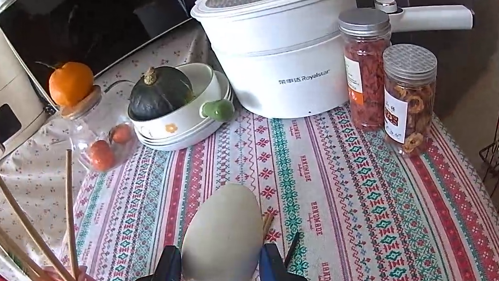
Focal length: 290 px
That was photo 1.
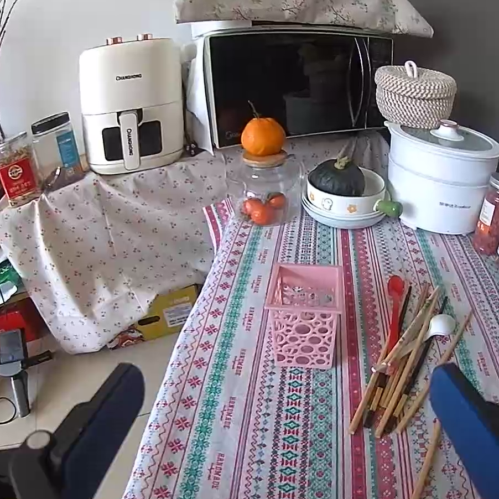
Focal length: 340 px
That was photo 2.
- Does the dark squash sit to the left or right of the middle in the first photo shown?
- Left.
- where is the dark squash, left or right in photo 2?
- Right.
